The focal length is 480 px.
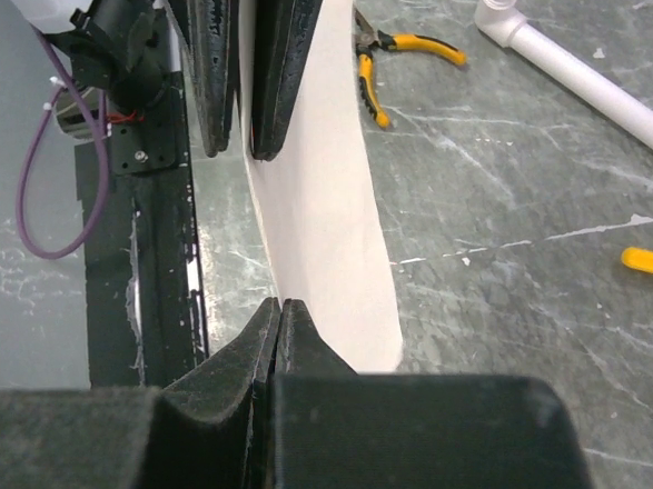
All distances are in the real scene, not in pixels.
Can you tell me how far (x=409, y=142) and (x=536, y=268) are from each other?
17.2 centimetres

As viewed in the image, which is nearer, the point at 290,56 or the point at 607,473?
the point at 290,56

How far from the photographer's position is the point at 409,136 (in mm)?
497

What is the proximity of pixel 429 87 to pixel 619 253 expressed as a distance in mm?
242

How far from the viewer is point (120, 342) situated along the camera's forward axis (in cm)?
45.9

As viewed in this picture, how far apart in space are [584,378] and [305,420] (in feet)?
1.54

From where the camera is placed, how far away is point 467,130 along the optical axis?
19.44 inches

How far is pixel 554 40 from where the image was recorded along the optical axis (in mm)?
512

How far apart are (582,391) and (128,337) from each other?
41.9 cm

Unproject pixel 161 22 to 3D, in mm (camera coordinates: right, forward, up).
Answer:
(-188, 540, 252)

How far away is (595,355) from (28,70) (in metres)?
0.67

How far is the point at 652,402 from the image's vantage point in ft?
1.38

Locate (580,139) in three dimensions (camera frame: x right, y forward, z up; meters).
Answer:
(0.248, 0.483, 0.103)

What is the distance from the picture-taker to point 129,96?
0.48 m

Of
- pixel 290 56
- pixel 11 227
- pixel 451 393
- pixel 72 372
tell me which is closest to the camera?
pixel 451 393

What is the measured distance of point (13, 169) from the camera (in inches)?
20.37

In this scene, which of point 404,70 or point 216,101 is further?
point 404,70

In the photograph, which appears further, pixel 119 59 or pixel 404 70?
pixel 404 70

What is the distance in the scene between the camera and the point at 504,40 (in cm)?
49.8

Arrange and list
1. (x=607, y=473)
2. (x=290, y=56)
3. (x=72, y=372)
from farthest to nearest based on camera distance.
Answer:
(x=72, y=372)
(x=607, y=473)
(x=290, y=56)

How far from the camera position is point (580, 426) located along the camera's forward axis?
1.376 feet

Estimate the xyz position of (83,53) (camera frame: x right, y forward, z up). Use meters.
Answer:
(-0.207, 0.401, 0.162)

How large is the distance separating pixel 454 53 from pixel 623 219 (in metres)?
0.23
